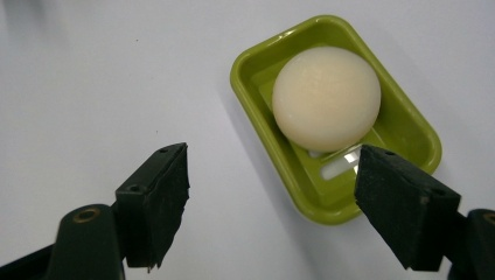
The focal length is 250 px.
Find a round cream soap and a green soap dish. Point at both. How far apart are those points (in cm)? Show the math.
Round cream soap: pixel (325, 98), depth ≈ 14.8 cm
Green soap dish: pixel (253, 75), depth ≈ 19.0 cm
Offset in the image plane ≈ 4.7 cm
Depth offset = 19.0 − 14.8 = 4.2 cm
Total distance = √(offset in the image plane² + depth offset²) = √(4.7² + 4.2²) = 6.3 cm
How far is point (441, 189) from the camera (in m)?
0.066
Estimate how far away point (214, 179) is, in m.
0.192
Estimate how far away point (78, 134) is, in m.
0.217
